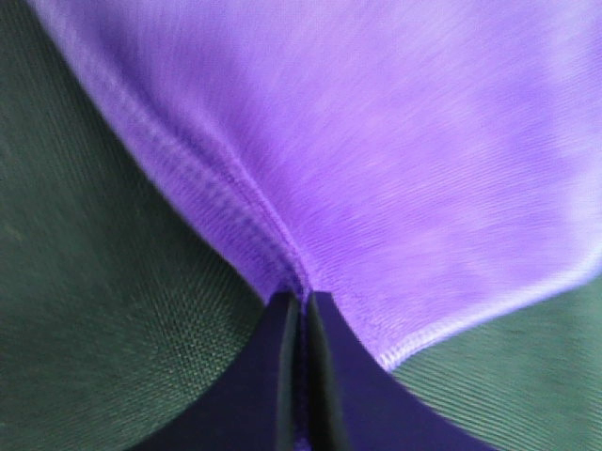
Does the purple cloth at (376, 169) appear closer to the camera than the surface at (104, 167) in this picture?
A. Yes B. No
B.
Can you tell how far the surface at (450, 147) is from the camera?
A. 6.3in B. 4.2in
A.
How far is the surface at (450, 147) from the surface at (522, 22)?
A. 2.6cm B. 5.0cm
B.
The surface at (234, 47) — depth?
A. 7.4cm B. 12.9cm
B.
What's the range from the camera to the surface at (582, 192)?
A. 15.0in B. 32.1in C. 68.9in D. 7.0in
D.
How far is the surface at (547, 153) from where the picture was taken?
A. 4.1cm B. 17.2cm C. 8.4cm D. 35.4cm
B.
